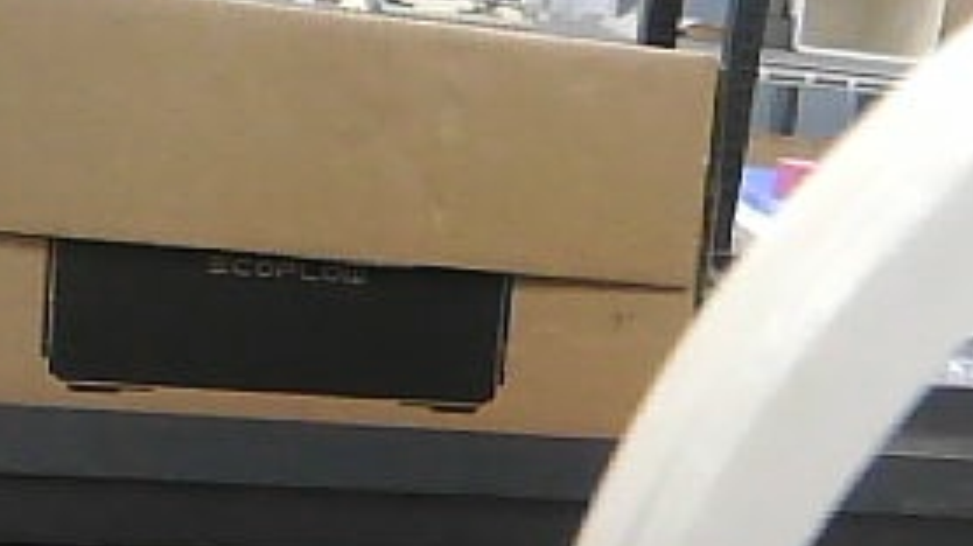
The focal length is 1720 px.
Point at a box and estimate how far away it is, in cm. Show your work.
Pixel: (96, 194)
Edges: (239, 412), (268, 4)
Apparent span = √((268 − 239)² + (412 − 4)²) = 409 px
Actual span ≈ 22.0 cm
Distance = focal length × actual span ÷ apparent span = 1720 × 22.0 ÷ 409 = 92.5 cm
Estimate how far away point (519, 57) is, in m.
0.923
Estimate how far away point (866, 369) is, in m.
0.081
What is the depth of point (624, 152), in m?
0.948
